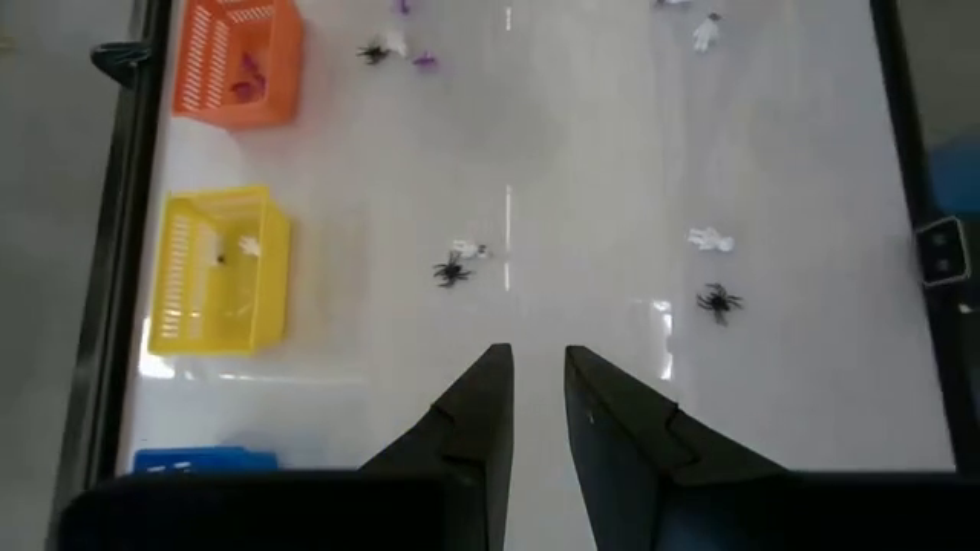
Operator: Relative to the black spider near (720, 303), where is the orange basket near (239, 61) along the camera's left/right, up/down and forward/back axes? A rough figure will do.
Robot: 46 centimetres to the left, then 26 centimetres up, then 15 centimetres forward
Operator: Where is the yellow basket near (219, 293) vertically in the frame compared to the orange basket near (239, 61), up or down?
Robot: down
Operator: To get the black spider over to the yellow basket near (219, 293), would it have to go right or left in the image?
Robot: left
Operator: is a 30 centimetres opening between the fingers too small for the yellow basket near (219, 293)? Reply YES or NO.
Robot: NO
